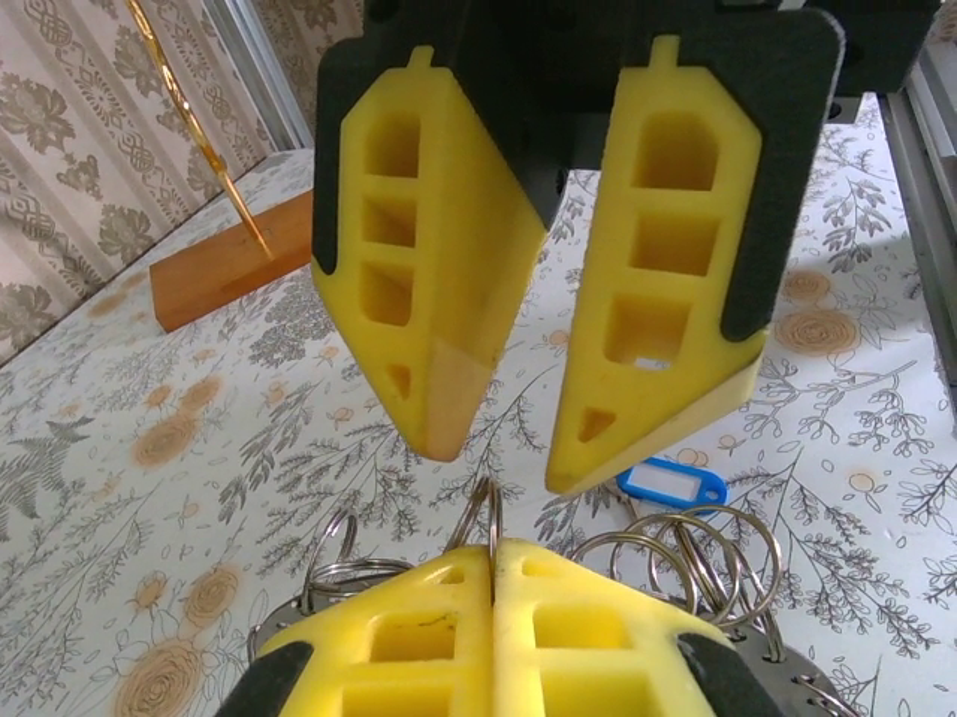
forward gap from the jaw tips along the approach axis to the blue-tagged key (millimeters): 140
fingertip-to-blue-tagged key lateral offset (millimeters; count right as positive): 85
